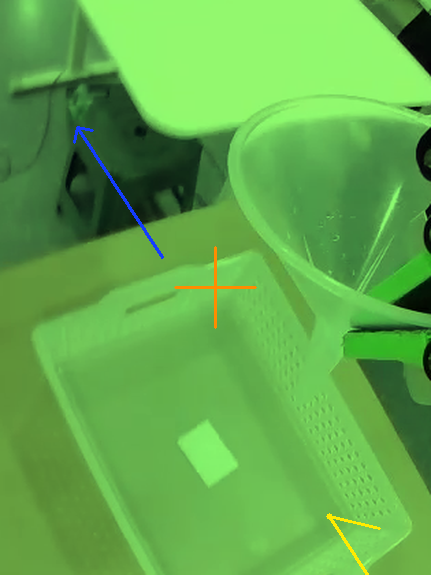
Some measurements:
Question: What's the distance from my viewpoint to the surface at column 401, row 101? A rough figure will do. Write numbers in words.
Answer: Eighty-one centimetres.

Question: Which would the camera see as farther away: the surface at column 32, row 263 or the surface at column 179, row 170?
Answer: The surface at column 179, row 170.

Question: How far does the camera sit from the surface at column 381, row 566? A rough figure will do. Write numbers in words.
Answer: Forty-two centimetres.

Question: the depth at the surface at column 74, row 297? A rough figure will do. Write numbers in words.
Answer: Forty-seven centimetres.

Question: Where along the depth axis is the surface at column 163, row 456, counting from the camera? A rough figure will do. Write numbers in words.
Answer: Forty-two centimetres.

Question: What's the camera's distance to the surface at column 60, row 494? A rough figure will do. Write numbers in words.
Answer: Thirty-eight centimetres.

